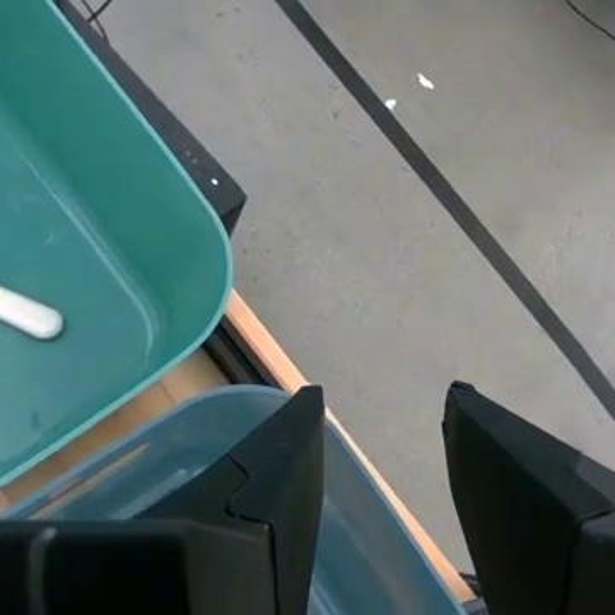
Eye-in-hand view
Input: distance camera the blue-grey bin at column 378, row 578
Give it in millimeters.
Output: 274
Input: For the tool to point directly at the blue-grey bin, does it move up or down in the camera picture?
Output: down
